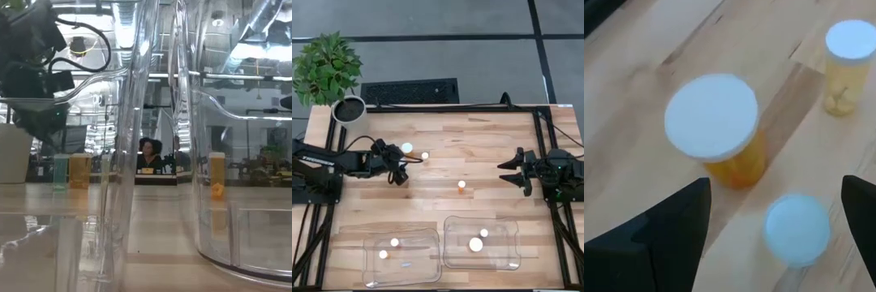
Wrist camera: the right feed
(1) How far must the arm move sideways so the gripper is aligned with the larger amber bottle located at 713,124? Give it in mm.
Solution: Left by 27 millimetres
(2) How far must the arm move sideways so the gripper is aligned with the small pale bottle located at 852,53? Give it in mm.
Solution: Right by 41 millimetres
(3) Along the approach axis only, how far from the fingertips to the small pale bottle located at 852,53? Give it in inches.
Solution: 1.8 inches
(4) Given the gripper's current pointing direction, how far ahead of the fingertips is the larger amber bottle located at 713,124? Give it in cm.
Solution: 2.6 centimetres
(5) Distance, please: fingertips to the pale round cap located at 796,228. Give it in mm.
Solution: 17 millimetres
